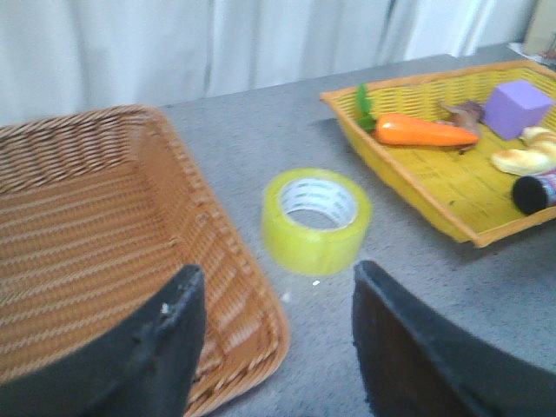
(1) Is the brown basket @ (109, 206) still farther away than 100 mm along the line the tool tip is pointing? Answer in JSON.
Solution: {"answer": true}
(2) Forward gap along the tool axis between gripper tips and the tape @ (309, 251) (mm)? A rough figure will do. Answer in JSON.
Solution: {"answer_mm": 257}
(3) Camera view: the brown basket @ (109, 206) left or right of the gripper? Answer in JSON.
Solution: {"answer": "left"}
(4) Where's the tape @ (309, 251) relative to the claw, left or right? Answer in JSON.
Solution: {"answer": "right"}
